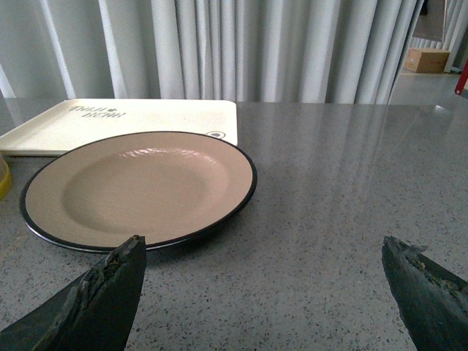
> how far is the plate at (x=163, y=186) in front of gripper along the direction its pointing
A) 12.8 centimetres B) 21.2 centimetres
B) 21.2 centimetres
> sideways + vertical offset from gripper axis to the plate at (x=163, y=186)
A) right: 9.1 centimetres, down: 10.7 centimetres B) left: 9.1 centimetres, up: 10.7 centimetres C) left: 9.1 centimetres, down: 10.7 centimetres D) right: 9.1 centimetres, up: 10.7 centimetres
C) left: 9.1 centimetres, down: 10.7 centimetres
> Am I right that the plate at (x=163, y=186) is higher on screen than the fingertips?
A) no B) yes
B) yes
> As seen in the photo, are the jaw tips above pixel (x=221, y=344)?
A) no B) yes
B) yes
